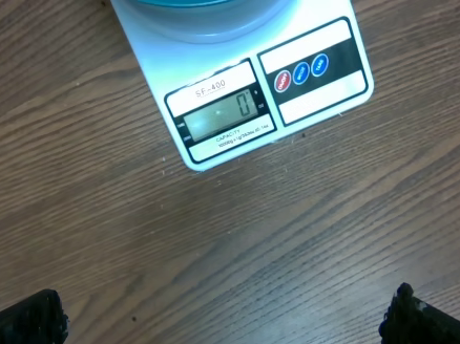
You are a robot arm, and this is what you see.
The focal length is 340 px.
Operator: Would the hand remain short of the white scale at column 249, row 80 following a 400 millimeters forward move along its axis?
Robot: no
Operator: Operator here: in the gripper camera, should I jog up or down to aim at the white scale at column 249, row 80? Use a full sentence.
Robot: Per the wrist feed, pointing the jaws at the white scale at column 249, row 80 needs a move up.
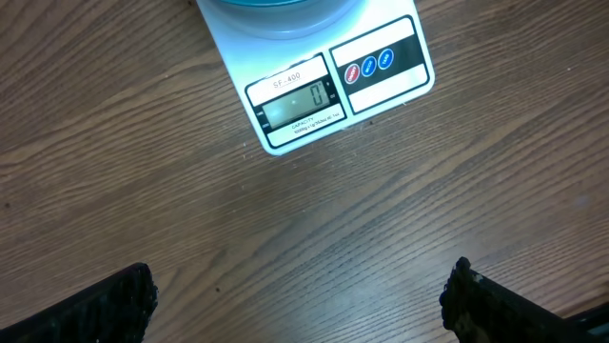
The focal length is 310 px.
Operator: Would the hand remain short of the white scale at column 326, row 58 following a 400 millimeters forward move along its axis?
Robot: no
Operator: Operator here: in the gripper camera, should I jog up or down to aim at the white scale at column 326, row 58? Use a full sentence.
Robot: Per the wrist feed, pointing the jaws at the white scale at column 326, row 58 needs a move up.
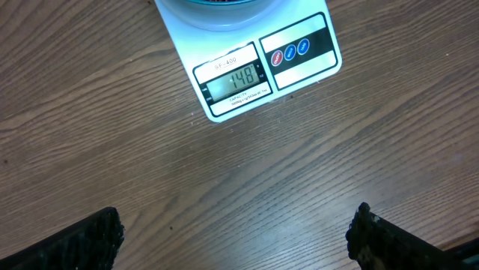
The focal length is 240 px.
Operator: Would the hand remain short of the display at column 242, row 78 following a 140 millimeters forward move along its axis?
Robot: yes
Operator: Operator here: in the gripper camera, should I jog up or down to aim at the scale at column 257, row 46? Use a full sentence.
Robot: Per the wrist feed, pointing the jaws at the scale at column 257, row 46 needs a move up.
